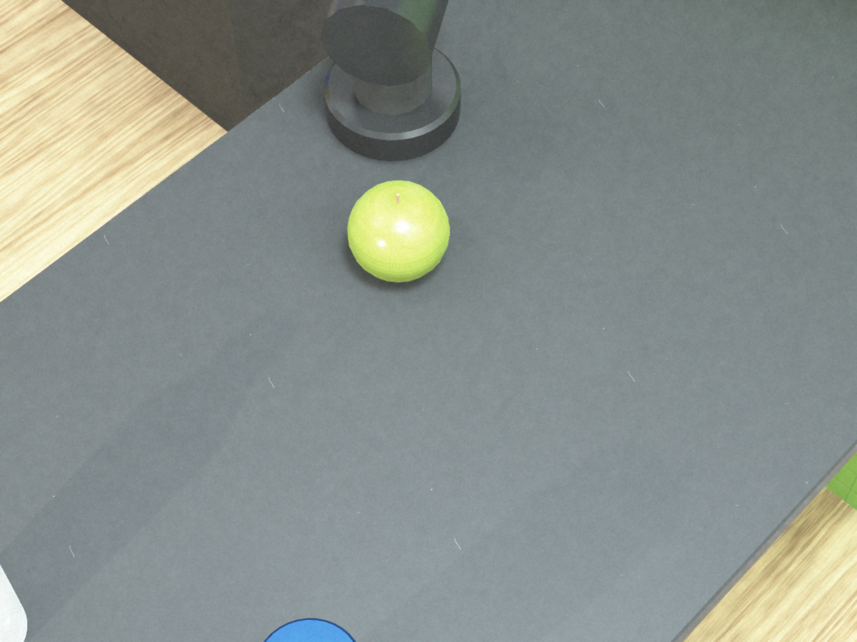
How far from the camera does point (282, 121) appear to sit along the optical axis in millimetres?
1338

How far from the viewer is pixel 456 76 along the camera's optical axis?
52.05 inches

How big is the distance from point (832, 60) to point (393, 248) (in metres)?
0.458

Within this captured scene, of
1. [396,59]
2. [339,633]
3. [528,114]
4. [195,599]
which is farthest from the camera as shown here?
[528,114]

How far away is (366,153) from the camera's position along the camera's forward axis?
1.307 m

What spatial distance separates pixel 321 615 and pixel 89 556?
17.2cm

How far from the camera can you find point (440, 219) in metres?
1.209

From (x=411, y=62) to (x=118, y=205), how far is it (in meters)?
1.211

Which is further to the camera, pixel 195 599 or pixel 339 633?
pixel 195 599

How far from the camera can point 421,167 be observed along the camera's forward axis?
131.1 cm

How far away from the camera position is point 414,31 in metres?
1.187

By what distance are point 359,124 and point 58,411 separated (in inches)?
13.28

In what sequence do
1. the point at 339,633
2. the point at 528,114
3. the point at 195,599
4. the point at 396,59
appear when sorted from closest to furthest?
1. the point at 339,633
2. the point at 195,599
3. the point at 396,59
4. the point at 528,114

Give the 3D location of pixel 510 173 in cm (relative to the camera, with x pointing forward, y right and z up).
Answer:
(130.8, 6.9, 12.3)

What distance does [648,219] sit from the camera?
50.49 inches

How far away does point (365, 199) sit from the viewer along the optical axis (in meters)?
1.211

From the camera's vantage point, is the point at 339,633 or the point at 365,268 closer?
the point at 339,633

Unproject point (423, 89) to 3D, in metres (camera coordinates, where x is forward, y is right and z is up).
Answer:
(1.289, -0.004, 0.190)

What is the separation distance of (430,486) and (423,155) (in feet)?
1.011

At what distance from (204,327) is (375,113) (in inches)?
9.12

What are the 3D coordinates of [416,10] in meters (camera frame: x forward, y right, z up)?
(1.187, -0.009, 0.235)

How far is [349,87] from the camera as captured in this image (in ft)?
4.308

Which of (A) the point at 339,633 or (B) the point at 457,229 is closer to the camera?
(A) the point at 339,633
